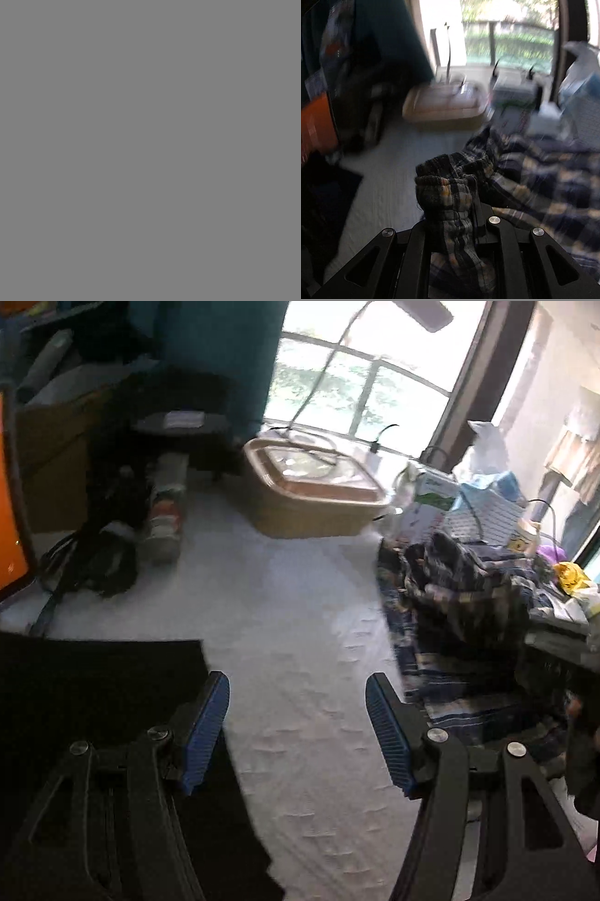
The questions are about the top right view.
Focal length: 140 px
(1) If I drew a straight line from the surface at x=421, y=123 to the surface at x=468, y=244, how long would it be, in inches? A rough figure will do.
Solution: 9 inches
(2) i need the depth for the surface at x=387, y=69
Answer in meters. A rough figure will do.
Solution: 0.30 meters
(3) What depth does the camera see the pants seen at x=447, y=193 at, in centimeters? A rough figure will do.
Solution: 8 centimeters
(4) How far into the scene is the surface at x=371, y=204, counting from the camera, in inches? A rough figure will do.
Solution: 8 inches
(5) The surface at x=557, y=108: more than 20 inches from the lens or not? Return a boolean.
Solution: False
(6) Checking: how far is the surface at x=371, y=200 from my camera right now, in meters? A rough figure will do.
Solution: 0.20 meters
